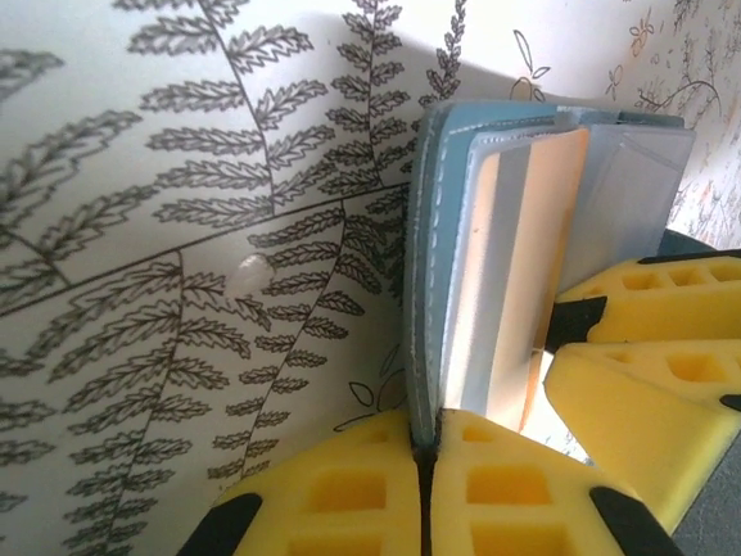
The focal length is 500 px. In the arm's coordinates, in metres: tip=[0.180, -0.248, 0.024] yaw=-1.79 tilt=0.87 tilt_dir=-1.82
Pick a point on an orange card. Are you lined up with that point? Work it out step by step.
Orange card: pixel (546, 238)
Spot straight below the gripper: (377, 404)
Gap right in the image: about 0.045 m
Gap up in the image: about 0.022 m
Image right, in the arm's axes = (cos(yaw), sin(yaw)) = (cos(-1.79), sin(-1.79)) = (-0.217, -0.976)
Image up, in the arm's axes = (-sin(yaw), cos(yaw)) = (0.976, -0.217)
Move = gap right * image right + gap up * image up = 0.045 * (-0.217, -0.976) + 0.022 * (0.976, -0.217) = (0.012, -0.049) m
New position = tip + move = (0.180, -0.248) + (0.012, -0.049) = (0.192, -0.297) m
Distance to move = sqrt(0.012^2 + (-0.049)^2) = 0.050 m
Lined up (within 0.02 m)? 0.050 >= 0.02, so no
